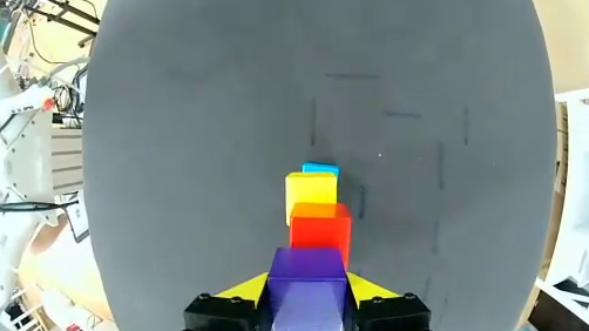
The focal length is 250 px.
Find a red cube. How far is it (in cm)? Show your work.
Pixel: (320, 224)
Endpoints: (290, 232), (350, 236)
Size in pixels = sqrt((350 - 290)^2 + (236 - 232)^2) = 60 px
Physical size ≈ 2.9 cm
Depth = focal length * physical size / size in pixels = 250 * 2.9 / 60 = 12.1 cm
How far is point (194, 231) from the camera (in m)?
0.243
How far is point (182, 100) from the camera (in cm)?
22.3
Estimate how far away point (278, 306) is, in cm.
9.2
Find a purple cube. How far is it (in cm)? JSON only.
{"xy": [306, 283], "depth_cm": 8.9}
